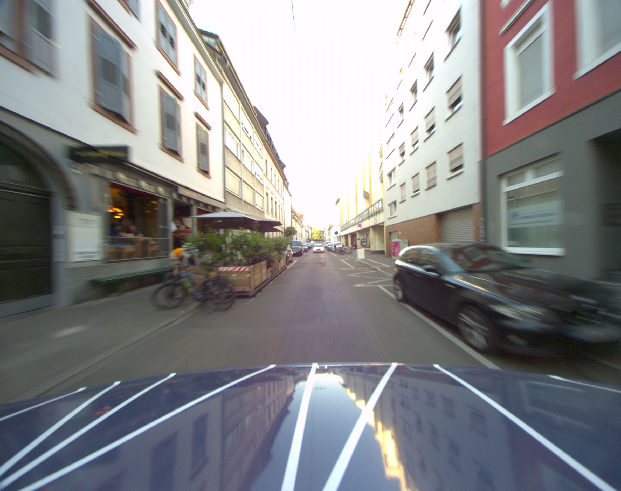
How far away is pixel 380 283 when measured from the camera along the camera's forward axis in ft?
30.9

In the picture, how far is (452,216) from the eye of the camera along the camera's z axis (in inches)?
425

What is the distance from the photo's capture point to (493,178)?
7600mm

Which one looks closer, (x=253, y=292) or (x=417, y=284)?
(x=417, y=284)

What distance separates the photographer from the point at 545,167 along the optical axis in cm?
598

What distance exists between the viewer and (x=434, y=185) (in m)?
11.8

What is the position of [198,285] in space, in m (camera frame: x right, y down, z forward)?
(-2.50, 0.89, 5.35)

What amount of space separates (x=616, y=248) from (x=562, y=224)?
966mm

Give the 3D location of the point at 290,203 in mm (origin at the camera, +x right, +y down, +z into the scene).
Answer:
(-4132, -8668, 49220)

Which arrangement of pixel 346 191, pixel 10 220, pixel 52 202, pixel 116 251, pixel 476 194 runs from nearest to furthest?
pixel 10 220
pixel 52 202
pixel 116 251
pixel 476 194
pixel 346 191

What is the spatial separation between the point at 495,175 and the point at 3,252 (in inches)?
489

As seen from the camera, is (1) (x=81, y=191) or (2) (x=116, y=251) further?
(2) (x=116, y=251)

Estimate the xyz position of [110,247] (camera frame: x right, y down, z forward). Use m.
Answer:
(-5.99, 0.07, 7.22)

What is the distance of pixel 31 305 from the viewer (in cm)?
501

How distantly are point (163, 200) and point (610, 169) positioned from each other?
485 inches

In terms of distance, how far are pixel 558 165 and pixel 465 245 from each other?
471 cm

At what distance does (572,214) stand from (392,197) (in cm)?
1354

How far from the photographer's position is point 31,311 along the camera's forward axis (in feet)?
16.5

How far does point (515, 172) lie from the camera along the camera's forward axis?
22.2ft

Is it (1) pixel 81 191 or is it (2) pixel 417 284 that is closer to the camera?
(2) pixel 417 284

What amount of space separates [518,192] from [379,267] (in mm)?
8167

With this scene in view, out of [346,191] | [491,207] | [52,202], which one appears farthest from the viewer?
[346,191]

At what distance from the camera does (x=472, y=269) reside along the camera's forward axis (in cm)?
493
